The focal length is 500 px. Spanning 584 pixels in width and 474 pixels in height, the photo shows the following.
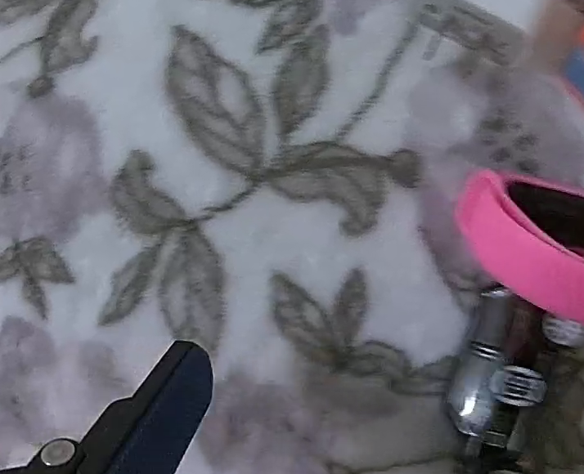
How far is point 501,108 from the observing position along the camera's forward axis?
0.148 m

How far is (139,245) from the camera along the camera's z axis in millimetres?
152

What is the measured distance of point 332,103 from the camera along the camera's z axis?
0.500ft

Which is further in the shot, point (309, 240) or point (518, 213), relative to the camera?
point (309, 240)

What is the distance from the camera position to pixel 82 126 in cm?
15.8

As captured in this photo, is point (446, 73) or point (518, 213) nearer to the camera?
point (518, 213)

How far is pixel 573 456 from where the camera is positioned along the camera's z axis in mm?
133

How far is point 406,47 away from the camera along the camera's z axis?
15.3 cm

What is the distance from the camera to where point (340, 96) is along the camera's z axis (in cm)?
15.2

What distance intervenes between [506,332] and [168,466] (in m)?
0.086

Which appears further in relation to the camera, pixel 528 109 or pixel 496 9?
pixel 528 109

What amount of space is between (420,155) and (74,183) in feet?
0.369

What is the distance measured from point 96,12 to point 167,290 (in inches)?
4.09

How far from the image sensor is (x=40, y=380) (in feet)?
0.491

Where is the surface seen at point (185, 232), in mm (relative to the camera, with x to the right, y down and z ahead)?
(-33, -1, 151)

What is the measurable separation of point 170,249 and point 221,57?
0.208ft

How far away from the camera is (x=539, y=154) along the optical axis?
145mm

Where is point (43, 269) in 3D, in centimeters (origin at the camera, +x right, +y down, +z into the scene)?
(-8.4, 1.2, 15.4)

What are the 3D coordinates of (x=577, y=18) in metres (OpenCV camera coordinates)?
(0.101, -0.081, 0.150)

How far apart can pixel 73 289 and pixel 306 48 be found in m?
0.108
